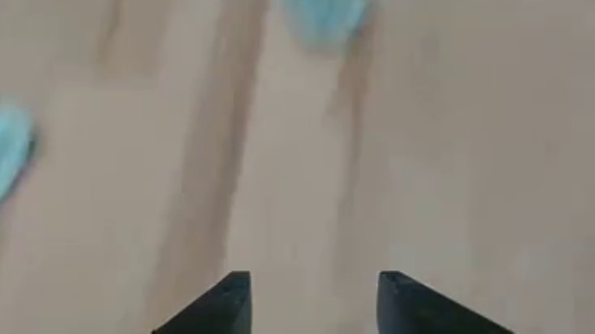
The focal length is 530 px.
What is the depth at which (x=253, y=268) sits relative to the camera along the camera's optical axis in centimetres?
20.3

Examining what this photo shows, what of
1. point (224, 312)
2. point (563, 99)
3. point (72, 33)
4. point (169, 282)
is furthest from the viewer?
point (72, 33)

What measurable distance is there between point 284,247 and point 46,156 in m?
0.114

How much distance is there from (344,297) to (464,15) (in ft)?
0.450

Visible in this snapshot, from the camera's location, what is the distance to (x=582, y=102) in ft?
0.737

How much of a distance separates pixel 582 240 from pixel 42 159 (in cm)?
22.4

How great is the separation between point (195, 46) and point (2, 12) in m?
0.102

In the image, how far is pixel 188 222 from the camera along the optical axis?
211 millimetres

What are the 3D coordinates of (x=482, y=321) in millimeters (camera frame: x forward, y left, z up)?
(81, -28, -24)

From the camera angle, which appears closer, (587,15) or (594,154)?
(594,154)

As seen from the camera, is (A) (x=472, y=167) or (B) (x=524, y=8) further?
(B) (x=524, y=8)

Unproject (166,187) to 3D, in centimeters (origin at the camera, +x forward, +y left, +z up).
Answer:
(21.7, 5.6, -0.9)

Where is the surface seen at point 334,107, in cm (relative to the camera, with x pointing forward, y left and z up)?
(22.8, -1.5, 2.5)

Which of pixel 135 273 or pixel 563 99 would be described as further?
pixel 563 99

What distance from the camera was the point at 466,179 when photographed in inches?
8.43

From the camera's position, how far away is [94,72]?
239mm

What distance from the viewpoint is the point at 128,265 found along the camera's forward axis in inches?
8.09

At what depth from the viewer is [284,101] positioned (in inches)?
9.06

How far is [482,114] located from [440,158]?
0.027 metres

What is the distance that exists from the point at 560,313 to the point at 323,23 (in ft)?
0.503

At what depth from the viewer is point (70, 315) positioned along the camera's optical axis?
19.8cm

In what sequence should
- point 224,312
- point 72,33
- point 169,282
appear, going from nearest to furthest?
point 224,312
point 169,282
point 72,33

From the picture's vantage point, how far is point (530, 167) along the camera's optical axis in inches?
8.46
